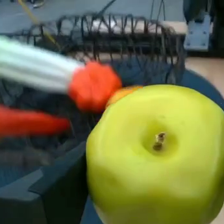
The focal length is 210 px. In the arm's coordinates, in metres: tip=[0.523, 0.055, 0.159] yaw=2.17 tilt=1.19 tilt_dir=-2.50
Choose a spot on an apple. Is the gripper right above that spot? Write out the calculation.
Apple: pixel (158, 156)
Going straight down, the gripper lands at: (158, 155)
Gap right in the picture ~ -0.001 m
Gap up in the picture ~ -0.019 m
Picture right, in the arm's axes = (cos(yaw), sin(yaw)) = (cos(2.17), sin(2.17)) = (-0.564, 0.826)
Picture up, in the arm's axes = (-sin(yaw), cos(yaw)) = (-0.826, -0.564)
Move = gap right * picture right + gap up * picture up = -0.001 * (-0.564, 0.826) + (-0.019) * (-0.826, -0.564) = (0.016, 0.010) m
Target = tip + move = (0.523, 0.055) + (0.016, 0.010) = (0.539, 0.065) m
Distance to move = sqrt(0.016**2 + 0.010**2) = 0.019 m
Lined up (within 0.02 m)? 0.019 < 0.02, so yes
